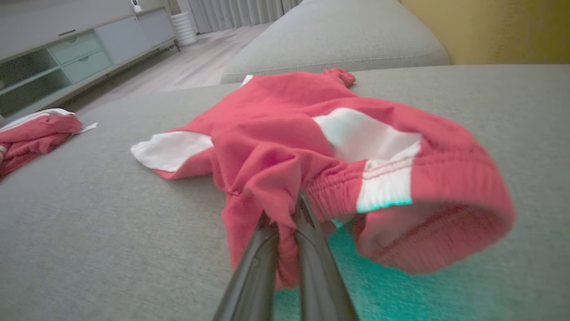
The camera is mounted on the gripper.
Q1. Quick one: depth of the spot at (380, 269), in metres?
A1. 0.110 metres

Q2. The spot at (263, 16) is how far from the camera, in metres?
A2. 3.231 metres

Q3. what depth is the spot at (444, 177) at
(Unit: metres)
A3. 0.074 metres

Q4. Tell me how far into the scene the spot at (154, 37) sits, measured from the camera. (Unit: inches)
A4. 93.4 inches

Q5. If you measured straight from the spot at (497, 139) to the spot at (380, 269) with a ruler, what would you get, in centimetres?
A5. 13.6 centimetres

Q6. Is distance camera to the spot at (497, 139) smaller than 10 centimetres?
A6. Nope

